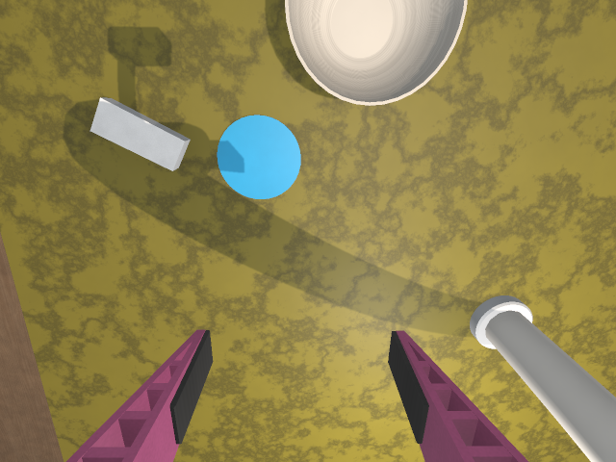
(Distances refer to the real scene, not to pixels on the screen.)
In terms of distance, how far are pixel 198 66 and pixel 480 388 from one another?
0.66 meters

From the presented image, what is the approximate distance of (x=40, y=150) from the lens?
0.35 m

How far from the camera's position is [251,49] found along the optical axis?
33.2cm

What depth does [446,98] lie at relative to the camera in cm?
36.4

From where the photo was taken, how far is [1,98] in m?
0.33

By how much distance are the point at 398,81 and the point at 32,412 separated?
2383 mm

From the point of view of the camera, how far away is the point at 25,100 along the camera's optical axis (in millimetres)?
335

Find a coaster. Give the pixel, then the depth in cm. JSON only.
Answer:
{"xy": [259, 157], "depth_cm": 37.1}

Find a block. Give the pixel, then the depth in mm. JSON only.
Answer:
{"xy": [139, 134], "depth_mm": 335}

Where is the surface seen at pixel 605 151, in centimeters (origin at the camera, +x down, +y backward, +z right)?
(-10.3, -40.2, 38.8)

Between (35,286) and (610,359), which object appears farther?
(610,359)

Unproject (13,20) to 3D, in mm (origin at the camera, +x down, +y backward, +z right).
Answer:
(-210, -308, -294)

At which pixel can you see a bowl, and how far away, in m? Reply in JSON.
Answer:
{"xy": [373, 44], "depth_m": 0.335}

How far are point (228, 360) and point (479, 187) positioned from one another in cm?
44.7

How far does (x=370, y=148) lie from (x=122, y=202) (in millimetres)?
313

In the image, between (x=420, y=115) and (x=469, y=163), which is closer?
(x=420, y=115)

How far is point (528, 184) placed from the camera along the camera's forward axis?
0.41 metres

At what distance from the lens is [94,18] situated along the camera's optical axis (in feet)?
1.02

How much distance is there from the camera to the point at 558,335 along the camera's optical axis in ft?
1.70

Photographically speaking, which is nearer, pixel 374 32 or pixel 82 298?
pixel 374 32
